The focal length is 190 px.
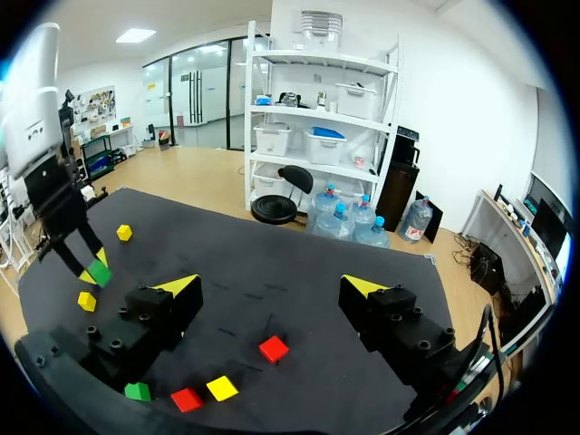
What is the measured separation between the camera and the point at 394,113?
40.51 inches

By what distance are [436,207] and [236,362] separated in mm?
1965

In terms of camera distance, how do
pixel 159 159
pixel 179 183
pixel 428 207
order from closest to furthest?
1. pixel 428 207
2. pixel 179 183
3. pixel 159 159

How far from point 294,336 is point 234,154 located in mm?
3354

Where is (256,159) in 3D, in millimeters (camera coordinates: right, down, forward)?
(-169, -432, 1552)

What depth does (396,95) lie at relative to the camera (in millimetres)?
951

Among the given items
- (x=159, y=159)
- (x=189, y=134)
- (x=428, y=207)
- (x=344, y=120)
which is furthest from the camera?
(x=189, y=134)

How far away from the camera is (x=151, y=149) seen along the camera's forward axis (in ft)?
11.80

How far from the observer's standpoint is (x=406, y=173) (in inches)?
52.67

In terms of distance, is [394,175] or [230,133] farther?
[230,133]

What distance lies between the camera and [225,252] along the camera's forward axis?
0.41m

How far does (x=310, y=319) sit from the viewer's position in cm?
28.8

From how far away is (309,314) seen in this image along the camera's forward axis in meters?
0.30

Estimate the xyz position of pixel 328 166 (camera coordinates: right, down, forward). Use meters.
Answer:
(0.399, -0.347, 1.427)

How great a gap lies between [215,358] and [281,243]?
0.29 metres

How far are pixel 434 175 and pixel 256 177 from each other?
5.937ft

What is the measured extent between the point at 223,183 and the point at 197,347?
2.24 metres

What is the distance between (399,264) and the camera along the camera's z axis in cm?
39.7

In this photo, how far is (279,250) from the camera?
427mm

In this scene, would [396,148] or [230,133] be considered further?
[230,133]

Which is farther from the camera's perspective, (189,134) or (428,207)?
(189,134)

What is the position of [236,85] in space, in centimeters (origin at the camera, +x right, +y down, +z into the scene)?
(-71.8, -218.9, 277.4)

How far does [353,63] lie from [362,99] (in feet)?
1.18
